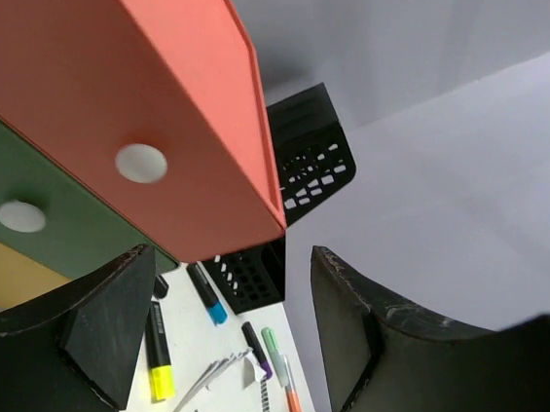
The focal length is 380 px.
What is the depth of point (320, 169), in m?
0.518
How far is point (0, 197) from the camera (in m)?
0.184
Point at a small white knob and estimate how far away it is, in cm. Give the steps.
Location: (140, 163)
Endpoints: (116, 163), (166, 163)
Span in the image = 166 - 116 = 50 px
Actual span: about 2.2 cm
Distance = focal length * actual span / span in the image = 380 * 2.2 / 50 = 16.7 cm
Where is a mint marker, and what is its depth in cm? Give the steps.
Location: (268, 333)
Endpoints: (266, 327), (285, 385)
Span in the image = sqrt((285 - 266)^2 + (385 - 327)^2) = 61 px
Actual span: about 12.7 cm
Distance = focal length * actual span / span in the image = 380 * 12.7 / 61 = 79.1 cm
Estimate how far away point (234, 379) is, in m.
0.513
